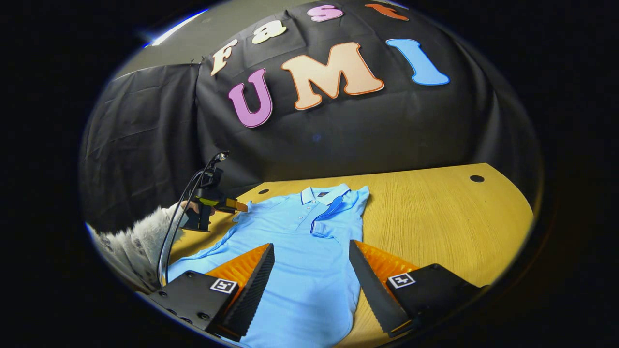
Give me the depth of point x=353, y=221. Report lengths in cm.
31 cm

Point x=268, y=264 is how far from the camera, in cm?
11 cm

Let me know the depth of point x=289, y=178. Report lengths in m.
0.77 m

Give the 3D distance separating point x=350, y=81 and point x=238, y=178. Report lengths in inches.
34 in

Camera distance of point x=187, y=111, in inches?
28 in

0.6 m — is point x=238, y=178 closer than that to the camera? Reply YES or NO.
NO

